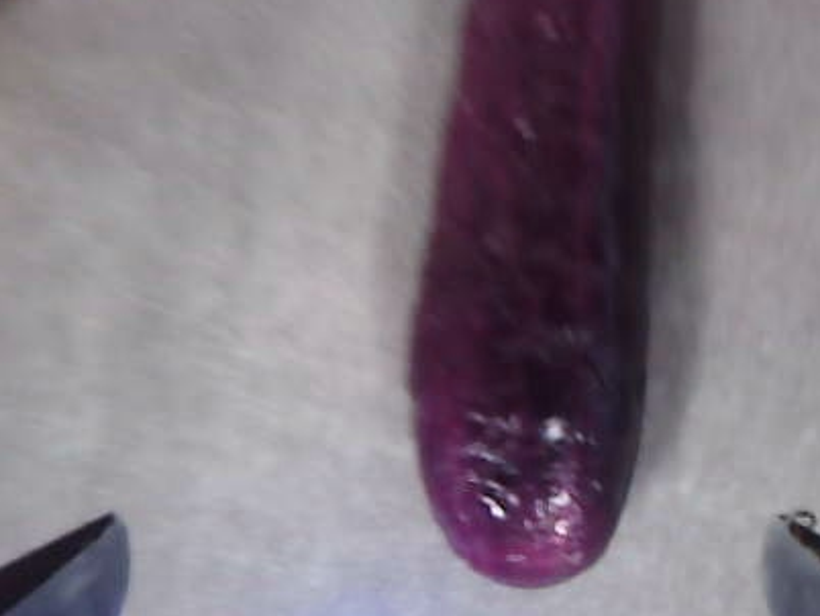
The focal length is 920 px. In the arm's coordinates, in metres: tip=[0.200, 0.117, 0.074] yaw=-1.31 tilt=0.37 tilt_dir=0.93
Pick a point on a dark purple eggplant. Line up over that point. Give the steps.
Dark purple eggplant: at (529, 347)
Spot straight below the gripper: (496, 490)
Error right in the image ≈ 0.006 m
Error up in the image ≈ 0.026 m
Image right, in the arm's axes = (cos(yaw), sin(yaw)) = (cos(-1.31), sin(-1.31)) = (0.258, -0.966)
Image up, in the arm's axes = (-sin(yaw), cos(yaw)) = (0.966, 0.258)
Move = error right × image right + error up × image up = 0.006 × (0.258, -0.966) + 0.026 × (0.966, 0.258) = (0.027, 0.001) m
Target = tip + move = (0.200, 0.117) + (0.027, 0.001) = (0.227, 0.118) m
Length of the move = √(0.027² + 0.001²) = 0.027 m
Lined up already (within 0.02 m)? 0.027 ≥ 0.02, so no
